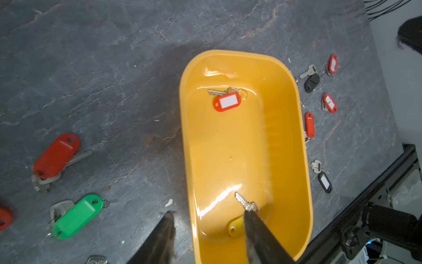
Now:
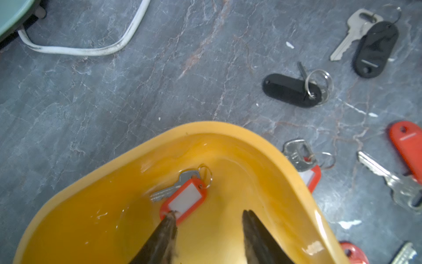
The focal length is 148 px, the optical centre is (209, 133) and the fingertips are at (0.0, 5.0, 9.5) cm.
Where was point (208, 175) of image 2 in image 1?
[244, 94]
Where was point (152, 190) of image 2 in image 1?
[210, 88]
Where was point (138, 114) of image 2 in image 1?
[212, 41]
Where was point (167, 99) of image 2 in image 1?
[231, 44]
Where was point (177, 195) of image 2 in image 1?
[226, 96]
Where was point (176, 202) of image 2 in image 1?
[223, 100]
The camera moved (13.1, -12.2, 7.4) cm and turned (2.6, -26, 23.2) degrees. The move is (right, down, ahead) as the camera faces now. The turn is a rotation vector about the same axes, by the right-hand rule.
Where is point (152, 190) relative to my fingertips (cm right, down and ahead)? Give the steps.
Same point in image 1: (210, 88)
Lens distortion: small
With the camera's turn undone = (210, 88) rotated by (-2.6, 26, -23.2) degrees = (261, 81)
Shift in x = 261 − 152 = 109 px
Pixels from centre = 261 − 209 = 52 px
Depth = (focal length × move right − pixels from centre × move ahead) ÷ shift = (148 × 13.1 − 52 × 7.4) ÷ 109 = (1938.8 − 384.8) ÷ 109 = 1554 ÷ 109 = 14.3 cm
Right of the camera ≈ -5.5 cm
Down from the camera ≈ 5.2 cm
From the fingertips = (right, down, depth) − fingertips = (-5.5, 5.2, 14.3) − (0.0, 5.0, 9.5) = (-5.5, 0.2, 4.8) cm
Between the fingers? no
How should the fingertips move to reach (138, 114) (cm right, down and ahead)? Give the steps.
Same point in image 1: (212, 41)
Lens distortion: small
With the camera's turn undone = (212, 41) rotated by (-2.6, 26, -23.2) degrees = (243, 38)
Shift in x = 243 − 138 = 105 px
Pixels from centre = 243 − 209 = 34 px
Depth = (focal length × move right − pixels from centre × move ahead) ÷ shift = (148 × 13.1 − 34 × 7.4) ÷ 105 = (1938.8 − 251.6) ÷ 105 = 1687.2 ÷ 105 = 16.1 cm
Right of the camera ≈ -7.7 cm
Down from the camera ≈ -1.9 cm
From the fingertips = (right, down, depth) − fingertips = (-7.7, -1.9, 16.1) − (0.0, 5.0, 9.5) = (-7.7, -6.9, 6.6) cm
Between the fingers? no
